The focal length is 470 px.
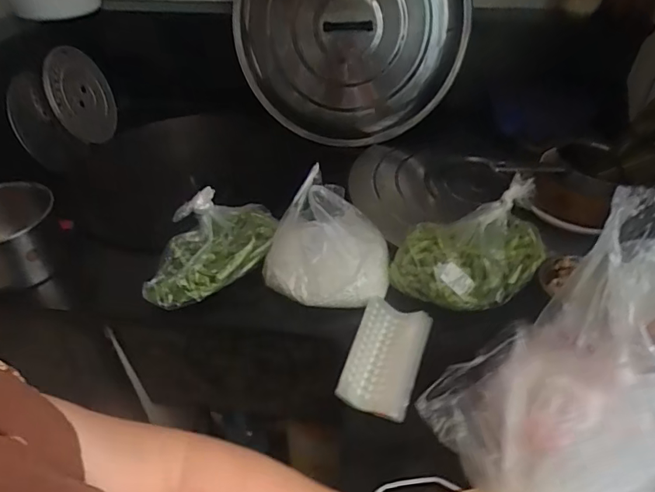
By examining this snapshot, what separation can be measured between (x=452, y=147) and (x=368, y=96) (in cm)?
24.6

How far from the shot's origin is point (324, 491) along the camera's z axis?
373 millimetres

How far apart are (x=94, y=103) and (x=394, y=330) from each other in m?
0.971

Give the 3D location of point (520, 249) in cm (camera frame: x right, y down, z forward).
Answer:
(30.8, 0.5, 74.3)

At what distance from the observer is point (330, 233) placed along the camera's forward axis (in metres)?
0.700

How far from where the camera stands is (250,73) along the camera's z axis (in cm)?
131.3

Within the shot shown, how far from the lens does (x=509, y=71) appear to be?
1009 mm

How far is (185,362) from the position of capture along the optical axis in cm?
89.8

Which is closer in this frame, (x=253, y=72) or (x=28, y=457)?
(x=28, y=457)

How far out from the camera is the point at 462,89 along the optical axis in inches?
41.97

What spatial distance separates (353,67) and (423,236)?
19.23 inches

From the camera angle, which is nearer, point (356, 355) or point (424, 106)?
point (356, 355)

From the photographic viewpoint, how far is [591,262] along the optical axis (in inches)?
18.78

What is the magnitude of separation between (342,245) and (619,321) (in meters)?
0.375

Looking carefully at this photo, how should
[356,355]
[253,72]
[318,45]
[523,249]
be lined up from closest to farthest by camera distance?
[356,355] < [523,249] < [318,45] < [253,72]

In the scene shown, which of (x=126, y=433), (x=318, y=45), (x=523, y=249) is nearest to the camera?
(x=126, y=433)

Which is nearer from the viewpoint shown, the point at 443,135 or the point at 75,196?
the point at 443,135

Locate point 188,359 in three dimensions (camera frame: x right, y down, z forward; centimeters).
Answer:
(-26.7, 21.7, 89.4)

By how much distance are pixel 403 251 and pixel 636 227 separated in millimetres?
326

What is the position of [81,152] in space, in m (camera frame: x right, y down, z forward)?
(-0.597, -0.226, 1.129)

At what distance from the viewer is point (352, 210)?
72.3 centimetres

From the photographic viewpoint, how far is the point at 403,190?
1.002m

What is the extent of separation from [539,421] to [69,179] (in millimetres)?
1199
